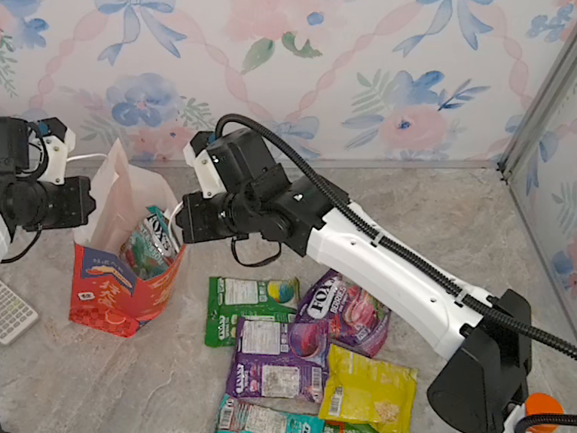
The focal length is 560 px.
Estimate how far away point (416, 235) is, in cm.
111.6
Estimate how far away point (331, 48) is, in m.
1.056
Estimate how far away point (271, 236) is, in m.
0.621
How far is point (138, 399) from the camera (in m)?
0.903
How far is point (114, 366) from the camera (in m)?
0.938
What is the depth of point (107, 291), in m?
0.895
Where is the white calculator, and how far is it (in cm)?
(7, 315), 98.0 cm
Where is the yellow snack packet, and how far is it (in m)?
(355, 381), 0.885 m
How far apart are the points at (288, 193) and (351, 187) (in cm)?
62.2
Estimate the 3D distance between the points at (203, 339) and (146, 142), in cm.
47.4
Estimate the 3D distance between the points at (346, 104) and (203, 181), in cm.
53.7
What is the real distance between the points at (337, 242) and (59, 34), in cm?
71.5
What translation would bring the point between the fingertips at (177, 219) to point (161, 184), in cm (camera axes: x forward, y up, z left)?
1.4, 5.4, 2.5
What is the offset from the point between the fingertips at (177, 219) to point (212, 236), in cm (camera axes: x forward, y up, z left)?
-8.9, -2.3, -5.2
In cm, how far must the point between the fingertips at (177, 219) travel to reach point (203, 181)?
10.8
